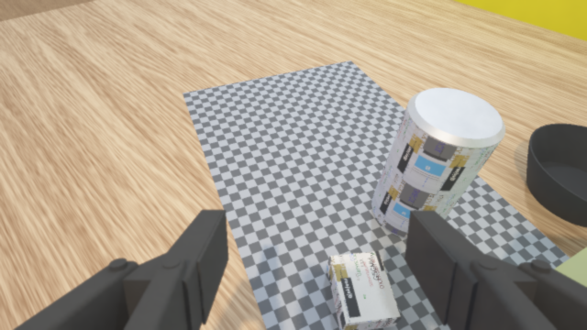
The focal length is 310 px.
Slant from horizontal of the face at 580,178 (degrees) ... 0
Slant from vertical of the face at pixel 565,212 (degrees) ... 26
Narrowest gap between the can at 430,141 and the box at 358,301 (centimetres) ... 3.4
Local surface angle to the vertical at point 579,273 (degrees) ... 0
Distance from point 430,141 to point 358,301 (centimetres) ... 12.3
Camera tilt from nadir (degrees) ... 43
